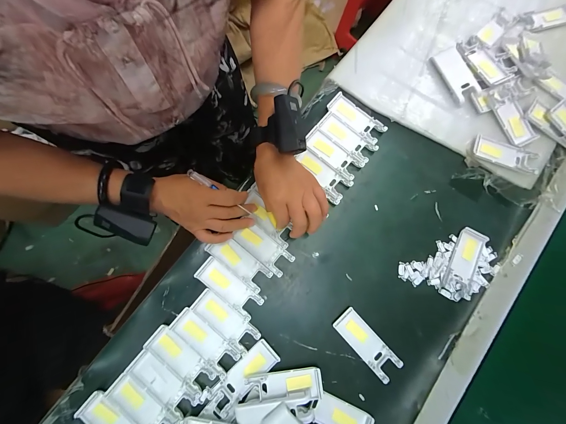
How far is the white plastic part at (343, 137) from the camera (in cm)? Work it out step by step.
Endpoints: (317, 123), (368, 160)
Actual span ≈ 10.7 cm
Span in the image = √((368 - 317)² + (160 - 123)²) = 63 px
Focal length ≈ 250 px
Depth = focal length · actual span / span in the image = 250 · 10.7 / 63 = 42.5 cm
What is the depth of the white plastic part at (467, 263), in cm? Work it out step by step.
Endpoints: (475, 230), (451, 290)
Actual span ≈ 10.1 cm
Span in the image = √((475 - 451)² + (290 - 230)²) = 65 px
Depth = focal length · actual span / span in the image = 250 · 10.1 / 65 = 38.8 cm
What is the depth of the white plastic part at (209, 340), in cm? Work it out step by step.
Endpoints: (183, 309), (237, 359)
Actual span ≈ 10.5 cm
Span in the image = √((237 - 183)² + (359 - 309)²) = 74 px
Depth = focal length · actual span / span in the image = 250 · 10.5 / 74 = 35.5 cm
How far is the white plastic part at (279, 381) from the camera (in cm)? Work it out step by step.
Endpoints: (246, 381), (322, 379)
Actual span ≈ 10.5 cm
Span in the image = √((322 - 246)² + (381 - 379)²) = 76 px
Depth = focal length · actual span / span in the image = 250 · 10.5 / 76 = 34.5 cm
